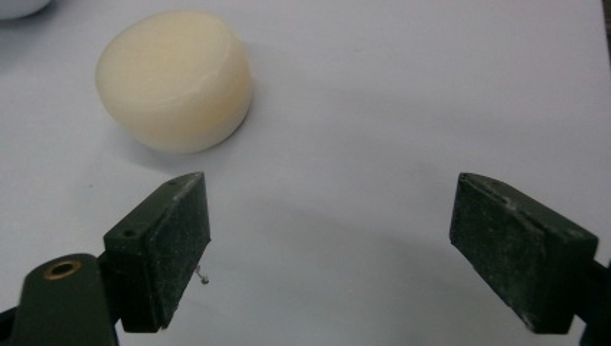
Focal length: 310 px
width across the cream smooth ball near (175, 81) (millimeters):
63
